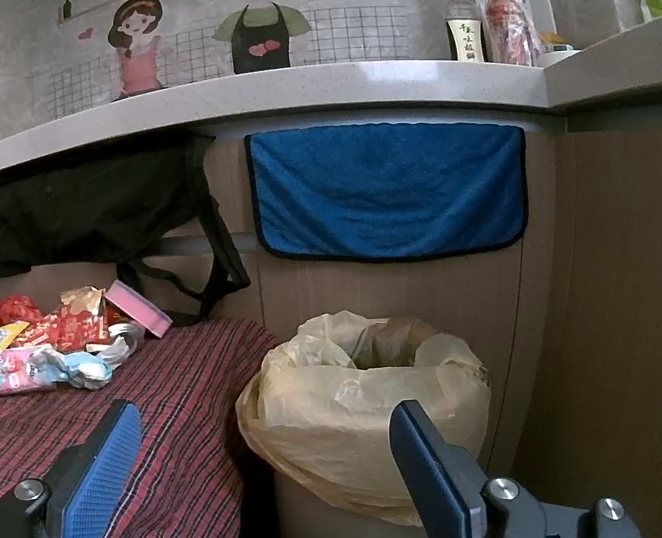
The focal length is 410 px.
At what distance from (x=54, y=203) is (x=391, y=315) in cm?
53.6

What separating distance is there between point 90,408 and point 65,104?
117.7 cm

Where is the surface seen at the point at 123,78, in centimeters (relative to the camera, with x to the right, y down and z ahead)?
(-59.8, -59.3, 103.5)

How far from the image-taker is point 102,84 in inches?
41.06

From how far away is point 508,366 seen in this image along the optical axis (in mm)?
558

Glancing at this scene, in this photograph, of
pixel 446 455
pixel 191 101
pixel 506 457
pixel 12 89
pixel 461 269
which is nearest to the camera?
pixel 446 455

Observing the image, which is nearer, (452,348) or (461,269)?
(452,348)

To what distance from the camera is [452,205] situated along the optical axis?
0.50 meters

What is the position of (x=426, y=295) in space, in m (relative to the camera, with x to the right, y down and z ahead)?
(0.128, 0.034, 0.542)

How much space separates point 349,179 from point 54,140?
0.45m

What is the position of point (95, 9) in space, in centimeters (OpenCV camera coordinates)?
(-70.6, -86.4, 97.2)

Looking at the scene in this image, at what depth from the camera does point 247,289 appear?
562mm

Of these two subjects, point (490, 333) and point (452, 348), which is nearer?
point (452, 348)

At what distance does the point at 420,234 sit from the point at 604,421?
31.7 centimetres

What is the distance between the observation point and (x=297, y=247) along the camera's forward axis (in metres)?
0.53

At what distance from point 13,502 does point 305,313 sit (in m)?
0.51

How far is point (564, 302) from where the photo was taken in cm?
48.2

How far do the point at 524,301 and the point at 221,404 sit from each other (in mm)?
419

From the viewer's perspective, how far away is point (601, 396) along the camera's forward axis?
1.214ft

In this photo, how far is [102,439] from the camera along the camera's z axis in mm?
81

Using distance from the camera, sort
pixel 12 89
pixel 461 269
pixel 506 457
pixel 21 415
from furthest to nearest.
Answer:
1. pixel 12 89
2. pixel 506 457
3. pixel 461 269
4. pixel 21 415

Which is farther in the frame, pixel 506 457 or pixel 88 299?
pixel 506 457

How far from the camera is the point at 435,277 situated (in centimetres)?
53.5
